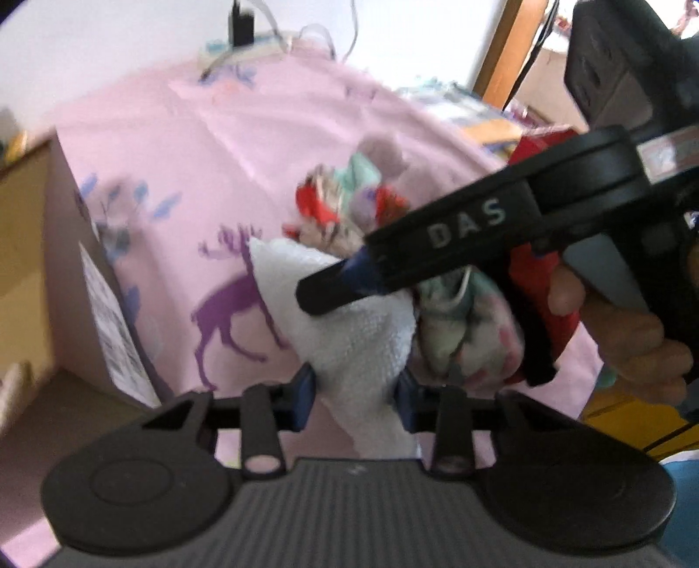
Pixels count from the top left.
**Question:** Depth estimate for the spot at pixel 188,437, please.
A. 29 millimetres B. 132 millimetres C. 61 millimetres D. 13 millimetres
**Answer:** C.

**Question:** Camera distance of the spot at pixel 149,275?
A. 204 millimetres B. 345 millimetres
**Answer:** A.

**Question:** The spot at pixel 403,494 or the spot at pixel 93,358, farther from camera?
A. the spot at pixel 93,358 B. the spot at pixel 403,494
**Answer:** A.

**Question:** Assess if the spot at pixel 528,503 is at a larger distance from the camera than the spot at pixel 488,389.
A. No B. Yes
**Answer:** A.

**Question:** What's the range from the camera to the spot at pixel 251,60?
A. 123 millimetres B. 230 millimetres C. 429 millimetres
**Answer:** C.

